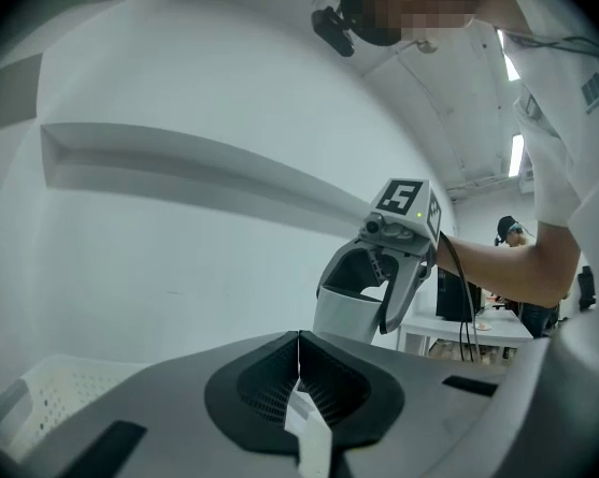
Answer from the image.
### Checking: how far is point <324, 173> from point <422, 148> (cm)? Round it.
248 centimetres

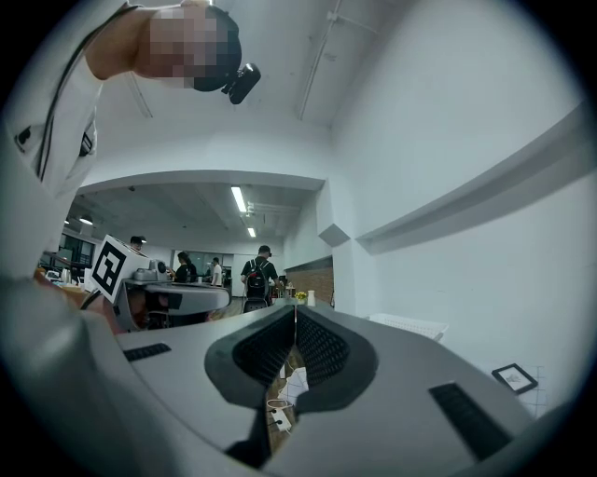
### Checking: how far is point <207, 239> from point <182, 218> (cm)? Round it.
151 centimetres

